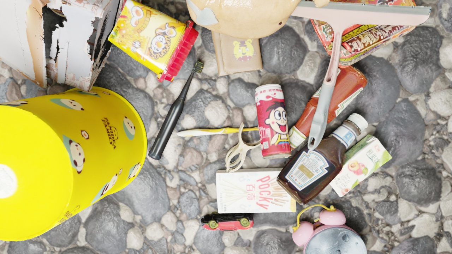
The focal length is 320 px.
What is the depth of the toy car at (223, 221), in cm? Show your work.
Edge pixels: (200, 220), (253, 222)
True span across the view ≈ 10.7 cm
Span in pixels = √((253 − 200)² + (222 − 220)²) = 53 px
Distance = focal length × true span ÷ span in pixels = 320 × 10.7 ÷ 53 = 64.6 cm
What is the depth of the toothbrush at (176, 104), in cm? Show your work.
Edge pixels: (199, 60), (153, 159)
True span across the view ≈ 21.5 cm
Span in pixels = √((199 − 153)² + (159 − 60)²) = 109 px
Distance = focal length × true span ÷ span in pixels = 320 × 21.5 ÷ 109 = 63.1 cm
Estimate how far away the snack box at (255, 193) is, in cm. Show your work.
Edge pixels: (217, 202), (295, 200)
True span across the view ≈ 15.7 cm
Span in pixels = √((295 − 217)² + (202 − 200)²) = 78 px
Distance = focal length × true span ÷ span in pixels = 320 × 15.7 ÷ 78 = 64.4 cm
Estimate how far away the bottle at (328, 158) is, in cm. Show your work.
Edge pixels: (363, 117), (288, 193)
True span across the view ≈ 19.9 cm
Span in pixels = √((363 − 288)² + (193 − 117)²) = 107 px
Distance = focal length × true span ÷ span in pixels = 320 × 19.9 ÷ 107 = 59.5 cm
